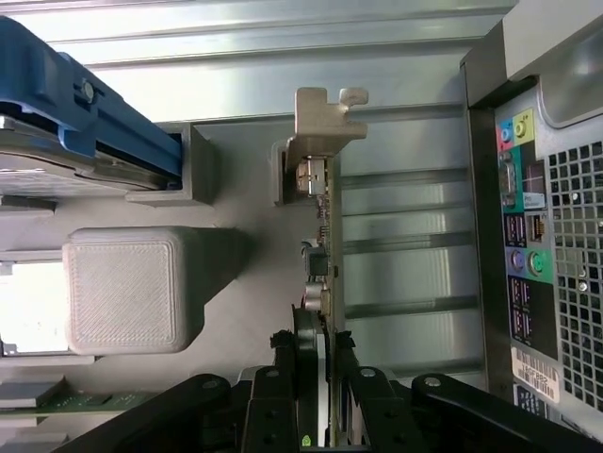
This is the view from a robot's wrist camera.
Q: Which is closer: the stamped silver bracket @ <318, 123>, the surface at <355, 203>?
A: The stamped silver bracket @ <318, 123>.
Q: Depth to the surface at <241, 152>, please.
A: 0.222 m.
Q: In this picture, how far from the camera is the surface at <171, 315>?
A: 0.080 m.
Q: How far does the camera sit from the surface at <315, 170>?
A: 0.143 m.
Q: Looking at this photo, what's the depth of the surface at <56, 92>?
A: 0.082 m.
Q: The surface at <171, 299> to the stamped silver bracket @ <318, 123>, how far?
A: 0.065 m.
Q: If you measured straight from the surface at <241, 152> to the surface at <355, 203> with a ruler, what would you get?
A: 0.076 m.
